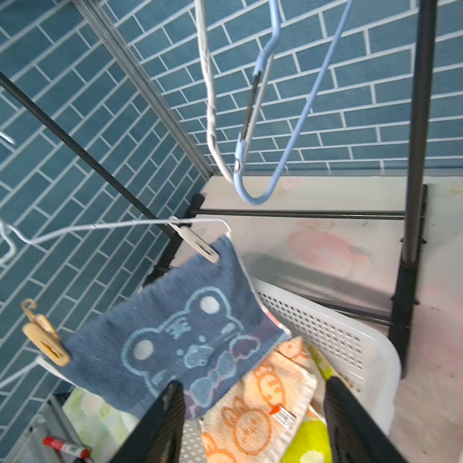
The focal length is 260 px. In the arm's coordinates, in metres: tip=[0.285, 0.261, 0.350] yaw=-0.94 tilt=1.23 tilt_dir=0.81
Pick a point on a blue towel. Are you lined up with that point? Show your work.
Blue towel: pixel (178, 333)
Spot straight below the gripper: (371, 458)
Offset right in the picture ≈ -0.186 m
Offset up in the picture ≈ 0.116 m
Picture right, in the arm's axes = (cos(yaw), sin(yaw)) = (cos(-0.94), sin(-0.94)) = (0.590, -0.808)
Picture up, in the arm's axes = (-sin(yaw), cos(yaw)) = (0.808, 0.590)
Move = offset right × picture right + offset up × picture up = -0.186 × (0.590, -0.808) + 0.116 × (0.808, 0.590) = (-0.016, 0.219) m
New position = tip + move = (0.285, 0.261) + (-0.016, 0.219) = (0.269, 0.480) m
Length of the move = √((-0.016)² + 0.219²) = 0.220 m
Lined up (within 0.02 m)? 0.220 ≥ 0.02, so no
